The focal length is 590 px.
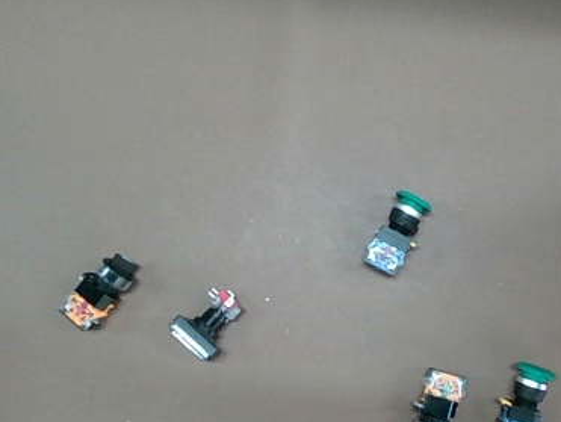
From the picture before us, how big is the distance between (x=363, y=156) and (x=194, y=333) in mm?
238

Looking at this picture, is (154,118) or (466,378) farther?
(154,118)

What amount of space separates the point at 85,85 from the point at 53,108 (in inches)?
1.56

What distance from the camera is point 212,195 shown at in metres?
0.599

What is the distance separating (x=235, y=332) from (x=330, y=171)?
7.26 inches

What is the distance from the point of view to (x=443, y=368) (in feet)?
1.789

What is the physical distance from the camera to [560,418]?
52.4cm

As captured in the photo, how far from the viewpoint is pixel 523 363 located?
1.741 feet

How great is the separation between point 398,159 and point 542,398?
0.268 meters

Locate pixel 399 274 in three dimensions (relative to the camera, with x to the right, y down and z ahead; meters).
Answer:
(0.118, 0.062, 0.565)

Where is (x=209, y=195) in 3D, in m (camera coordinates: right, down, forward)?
(-0.069, -0.014, 0.599)

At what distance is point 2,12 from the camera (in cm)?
65.5

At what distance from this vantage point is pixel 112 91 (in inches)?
24.72

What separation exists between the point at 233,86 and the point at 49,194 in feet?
0.706

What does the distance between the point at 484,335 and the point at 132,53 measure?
0.454 metres

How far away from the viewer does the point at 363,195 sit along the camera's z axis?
58.1cm

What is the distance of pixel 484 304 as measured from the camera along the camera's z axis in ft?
1.806

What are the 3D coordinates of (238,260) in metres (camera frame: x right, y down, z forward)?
(-0.041, 0.050, 0.585)

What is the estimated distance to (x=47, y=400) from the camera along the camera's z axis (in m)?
0.586

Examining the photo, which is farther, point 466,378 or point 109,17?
point 109,17

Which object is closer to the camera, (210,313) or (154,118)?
(210,313)
